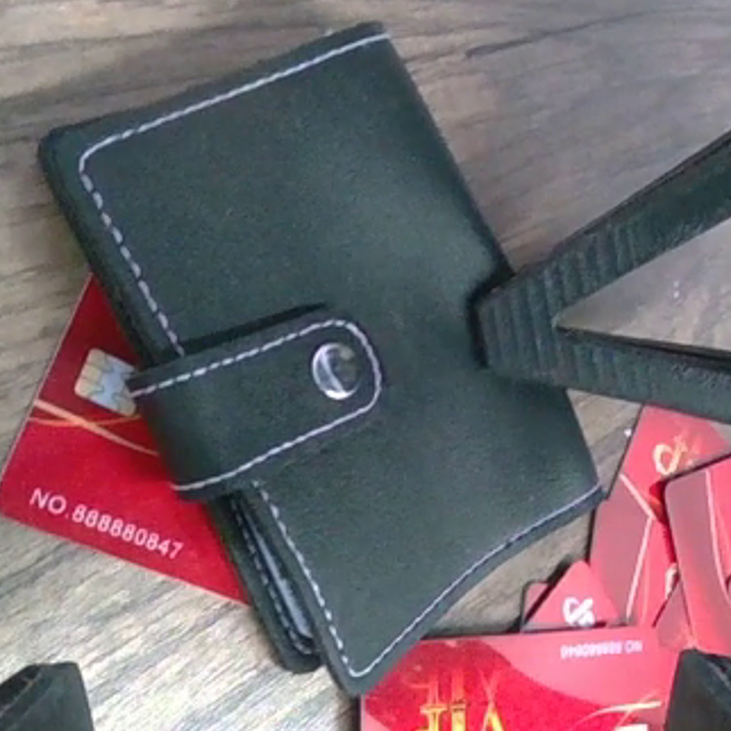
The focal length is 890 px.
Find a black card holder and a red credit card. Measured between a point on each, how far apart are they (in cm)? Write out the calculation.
Black card holder: pixel (291, 250), depth ~ 15.1 cm
Red credit card: pixel (85, 482), depth ~ 14.6 cm
Difference in the image plane ~ 5.1 cm
Depth difference = 15.1 - 14.6 = 0.5 cm
Total distance = sqrt(difference in the image plane**2 + depth difference**2) = sqrt(5.1**2 + 0.5**2) = 5.1 cm
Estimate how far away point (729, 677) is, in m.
0.084
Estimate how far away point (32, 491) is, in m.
0.141
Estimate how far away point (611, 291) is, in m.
0.231
